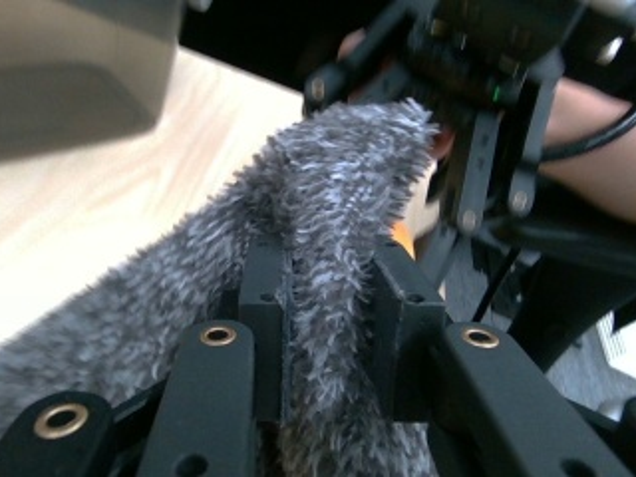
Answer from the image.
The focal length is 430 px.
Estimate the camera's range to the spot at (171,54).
It's about 31.4 centimetres away.
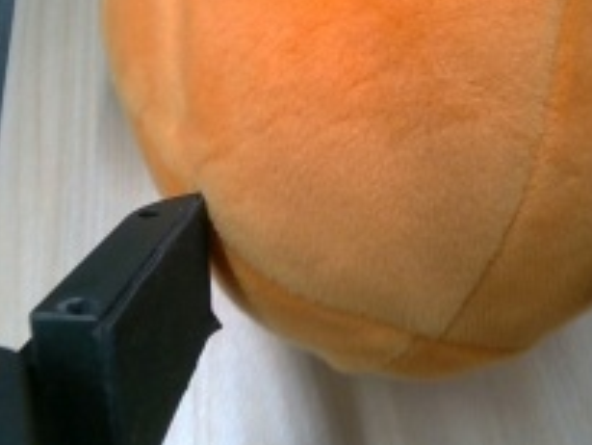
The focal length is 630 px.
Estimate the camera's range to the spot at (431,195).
It's about 7.6 centimetres away.
